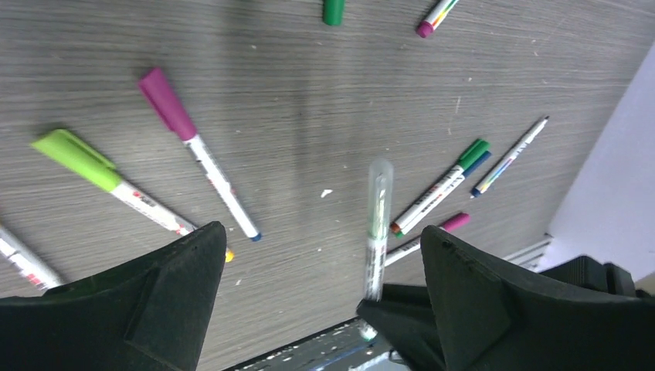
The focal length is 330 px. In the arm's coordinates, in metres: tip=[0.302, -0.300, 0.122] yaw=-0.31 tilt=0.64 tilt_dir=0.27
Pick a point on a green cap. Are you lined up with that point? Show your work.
Green cap: at (60, 144)
Spot straight below the gripper: (241, 147)
Offset right in the image: about -0.093 m
Offset up in the image: about 0.026 m
Image right, in the arm's axes = (cos(yaw), sin(yaw)) = (cos(-0.31), sin(-0.31)) = (0.952, -0.305)
Image up, in the arm's axes = (-sin(yaw), cos(yaw)) = (0.305, 0.952)
Move = offset right * image right + offset up * image up = -0.093 * (0.952, -0.305) + 0.026 * (0.305, 0.952) = (-0.081, 0.053) m
Goal = tip + move = (0.302, -0.300) + (-0.081, 0.053) = (0.221, -0.247) m
Distance to move = sqrt((-0.081)^2 + 0.053^2) = 0.097 m
Lined up (within 0.02 m)? 0.097 >= 0.02, so no
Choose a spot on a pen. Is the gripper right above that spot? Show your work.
Pen: at (512, 154)
Spot straight below the gripper: (241, 147)
Offset right in the image: about 0.324 m
Offset up in the image: about -0.079 m
Image right, in the arm's axes = (cos(yaw), sin(yaw)) = (cos(-0.31), sin(-0.31)) = (0.952, -0.305)
Image up, in the arm's axes = (-sin(yaw), cos(yaw)) = (0.305, 0.952)
Move = offset right * image right + offset up * image up = 0.324 * (0.952, -0.305) + (-0.079) * (0.305, 0.952) = (0.284, -0.174) m
Goal = tip + move = (0.302, -0.300) + (0.284, -0.174) = (0.586, -0.474) m
Distance to move = sqrt(0.284^2 + (-0.174)^2) = 0.333 m
Lined up (within 0.02 m)? 0.333 >= 0.02, so no
